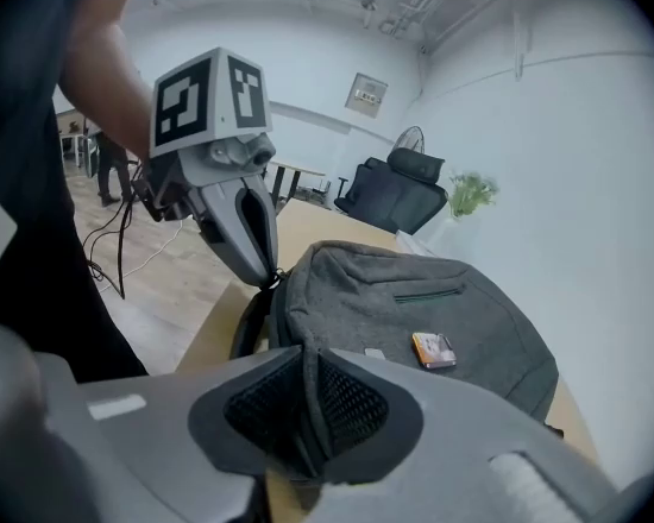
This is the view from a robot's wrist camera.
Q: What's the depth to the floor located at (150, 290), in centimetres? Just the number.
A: 82.7
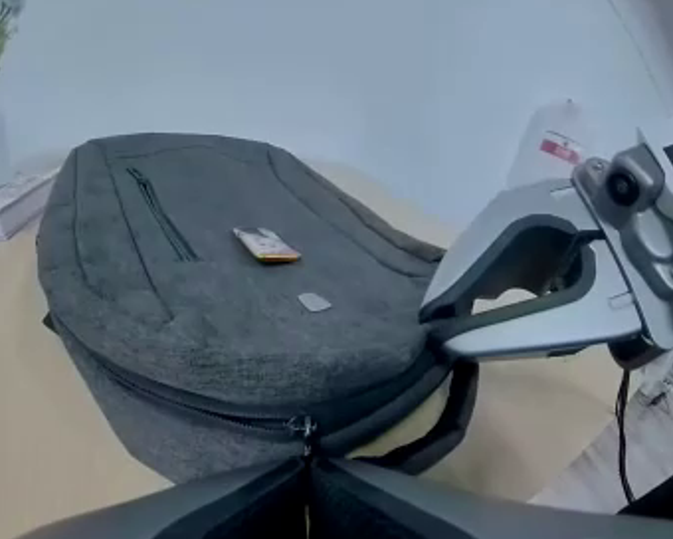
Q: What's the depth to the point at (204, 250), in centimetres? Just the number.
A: 21.4
